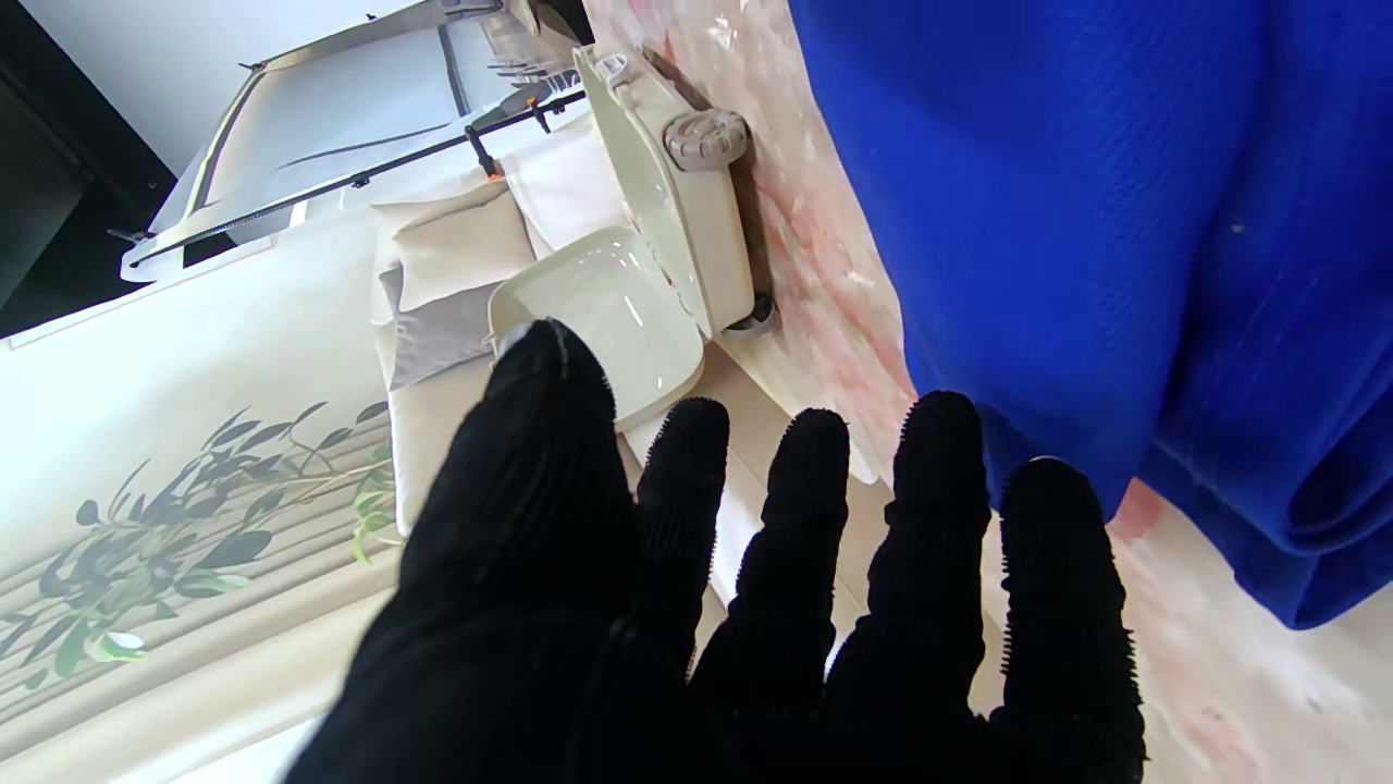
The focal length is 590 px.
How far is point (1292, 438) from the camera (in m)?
0.117
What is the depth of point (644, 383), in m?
0.588
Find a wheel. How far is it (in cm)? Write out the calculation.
Location: (709, 134)
Edge pixels: (665, 139), (748, 139)
Apparent span = 748 - 665 = 83 px
True span ≈ 5.7 cm
Distance from the camera = focal length * true span / apparent span = 590 * 5.7 / 83 = 40.5 cm
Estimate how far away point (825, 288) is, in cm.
41.0
